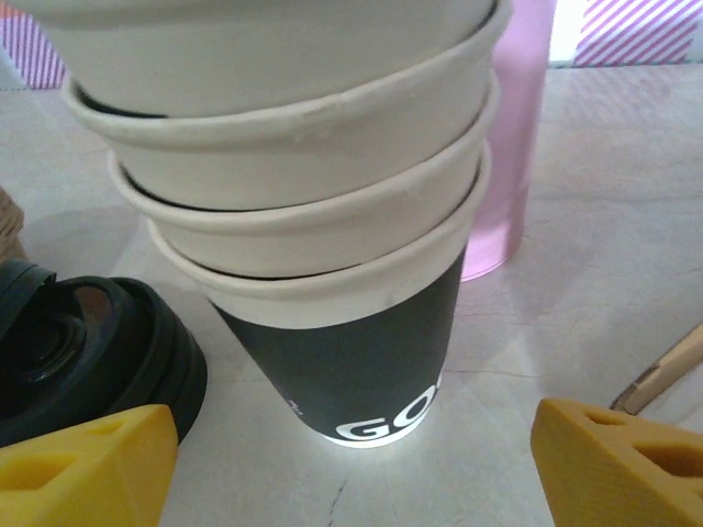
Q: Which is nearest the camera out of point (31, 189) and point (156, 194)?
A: Point (156, 194)
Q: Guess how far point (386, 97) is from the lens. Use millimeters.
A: 60 millimeters
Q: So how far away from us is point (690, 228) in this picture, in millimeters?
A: 221 millimeters
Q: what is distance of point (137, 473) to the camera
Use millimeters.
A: 79 millimeters
